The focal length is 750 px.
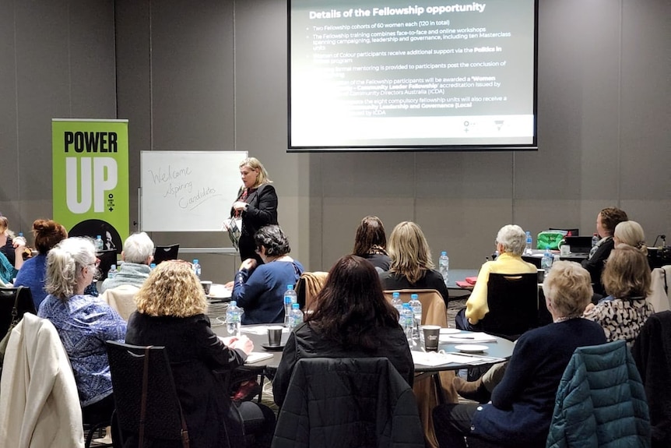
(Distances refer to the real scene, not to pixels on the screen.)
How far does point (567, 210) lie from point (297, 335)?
6.69m

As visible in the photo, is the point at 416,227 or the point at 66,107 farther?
the point at 66,107

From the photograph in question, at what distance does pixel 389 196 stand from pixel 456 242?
965mm

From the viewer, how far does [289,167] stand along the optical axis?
30.2ft

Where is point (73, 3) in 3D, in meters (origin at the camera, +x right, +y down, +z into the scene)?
(-3.09, -2.60, 8.85)

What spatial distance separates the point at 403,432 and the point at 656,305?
10.4 feet

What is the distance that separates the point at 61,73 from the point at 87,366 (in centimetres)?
622

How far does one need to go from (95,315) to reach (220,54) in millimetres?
6513

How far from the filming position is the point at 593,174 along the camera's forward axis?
8555 millimetres

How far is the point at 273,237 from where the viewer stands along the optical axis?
4355 mm

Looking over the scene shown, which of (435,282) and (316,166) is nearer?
(435,282)

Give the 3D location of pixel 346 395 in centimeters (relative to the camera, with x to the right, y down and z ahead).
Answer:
(4, 55, 243)

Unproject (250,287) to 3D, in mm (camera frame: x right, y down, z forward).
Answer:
(-474, 351, 4180)

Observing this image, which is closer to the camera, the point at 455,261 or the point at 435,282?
the point at 435,282

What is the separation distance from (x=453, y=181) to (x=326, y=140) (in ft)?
5.26

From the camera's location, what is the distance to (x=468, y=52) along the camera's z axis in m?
8.22

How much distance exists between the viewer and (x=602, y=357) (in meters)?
2.63

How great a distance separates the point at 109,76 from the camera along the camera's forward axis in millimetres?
9453

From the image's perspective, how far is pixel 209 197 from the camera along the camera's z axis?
8555 millimetres

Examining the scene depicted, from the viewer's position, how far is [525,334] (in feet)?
9.04

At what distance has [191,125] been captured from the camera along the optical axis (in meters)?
9.40
